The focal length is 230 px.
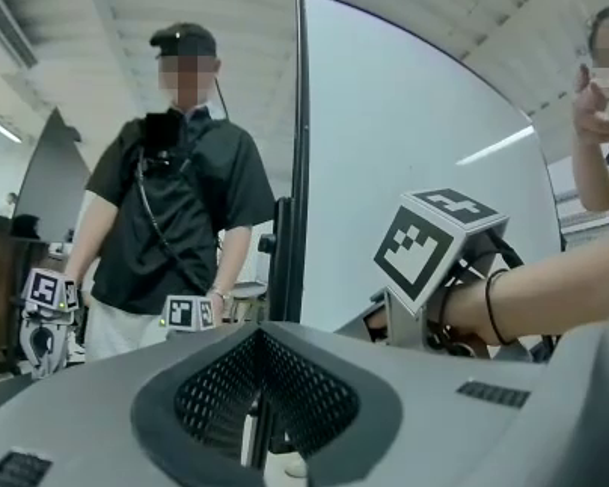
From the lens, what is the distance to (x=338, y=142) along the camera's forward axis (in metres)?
0.331

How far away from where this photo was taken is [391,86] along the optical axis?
0.405 metres

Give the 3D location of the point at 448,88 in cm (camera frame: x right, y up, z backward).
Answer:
(41.6, 40.3, -50.3)

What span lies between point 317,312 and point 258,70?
8.665 ft

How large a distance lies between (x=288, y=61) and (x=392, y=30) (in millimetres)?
1959

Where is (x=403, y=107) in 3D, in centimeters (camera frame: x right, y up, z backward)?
(21.1, 26.6, -40.7)

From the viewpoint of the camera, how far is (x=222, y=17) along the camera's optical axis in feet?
4.326

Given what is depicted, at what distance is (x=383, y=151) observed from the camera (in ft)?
1.201

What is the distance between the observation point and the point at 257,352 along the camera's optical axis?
0.339 feet

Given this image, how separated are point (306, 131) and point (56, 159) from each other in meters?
1.594

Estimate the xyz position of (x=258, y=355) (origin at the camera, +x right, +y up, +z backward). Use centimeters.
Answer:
(-2.0, -5.4, -10.4)

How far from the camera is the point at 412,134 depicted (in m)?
0.403

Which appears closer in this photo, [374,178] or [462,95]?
[374,178]

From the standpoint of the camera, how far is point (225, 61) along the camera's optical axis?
1.825 m

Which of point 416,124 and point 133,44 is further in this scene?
point 133,44

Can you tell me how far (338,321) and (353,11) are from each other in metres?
0.721

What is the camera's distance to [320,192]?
30.8cm

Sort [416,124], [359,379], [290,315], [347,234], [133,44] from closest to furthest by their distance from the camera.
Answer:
1. [359,379]
2. [290,315]
3. [347,234]
4. [416,124]
5. [133,44]

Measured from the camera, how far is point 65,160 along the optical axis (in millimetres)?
918

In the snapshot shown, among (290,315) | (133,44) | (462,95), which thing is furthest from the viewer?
(133,44)

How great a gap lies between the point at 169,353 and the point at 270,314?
0.191m

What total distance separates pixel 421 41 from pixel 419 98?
312 mm

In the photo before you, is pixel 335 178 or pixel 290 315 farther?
pixel 335 178
